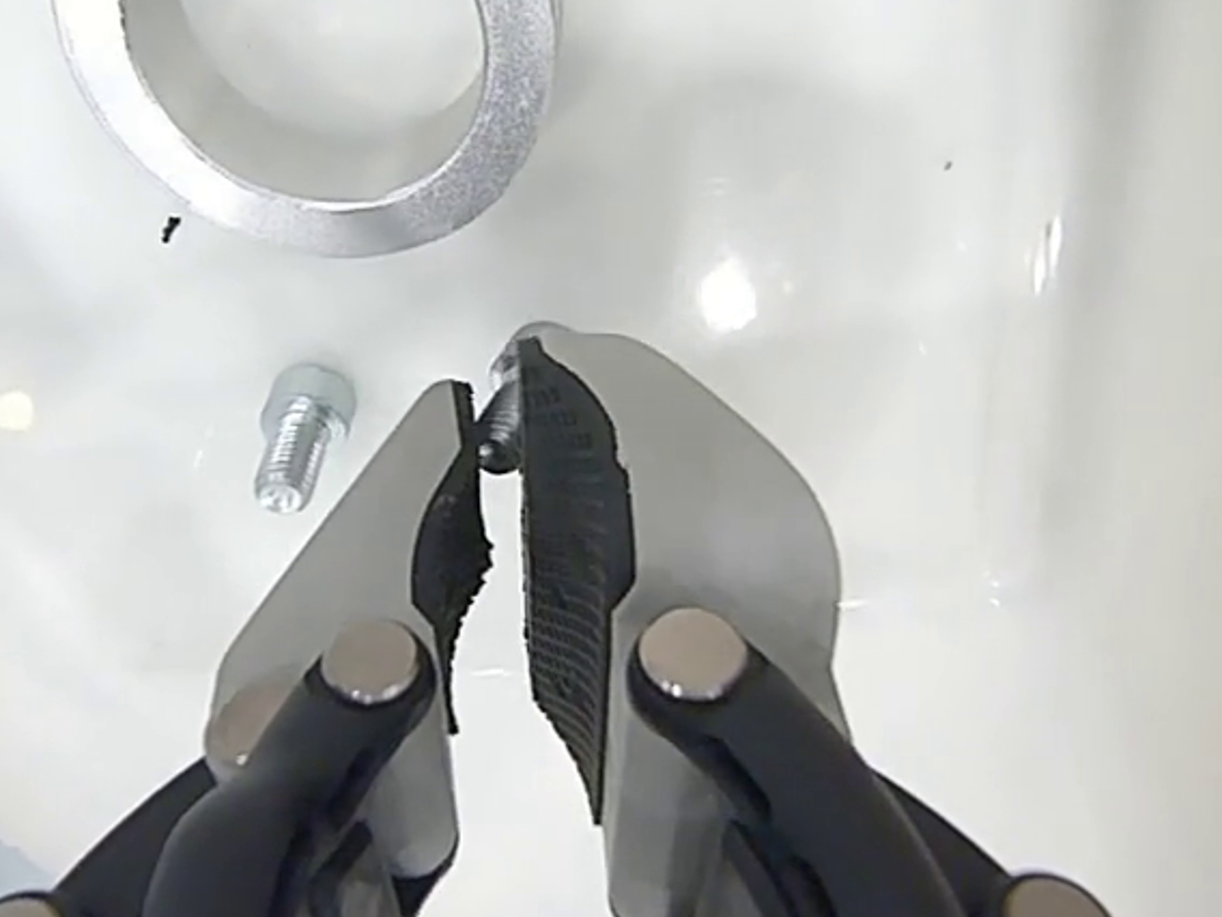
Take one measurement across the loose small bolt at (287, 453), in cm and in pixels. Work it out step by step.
Real span ≈ 2.2 cm
Edges: (261, 507), (331, 368)
Span in the image = sqrt((331 - 261)^2 + (507 - 368)^2) = 156 px
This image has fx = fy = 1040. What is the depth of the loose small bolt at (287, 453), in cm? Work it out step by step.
Depth = focal length * real span / span in the image = 1040 * 2.2 / 156 = 14.7 cm
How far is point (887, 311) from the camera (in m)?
0.14
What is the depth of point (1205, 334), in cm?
13.9
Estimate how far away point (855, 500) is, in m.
0.16
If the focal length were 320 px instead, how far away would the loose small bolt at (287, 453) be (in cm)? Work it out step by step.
Depth = focal length * real span / span in the image = 320 * 2.2 / 156 = 4.5 cm
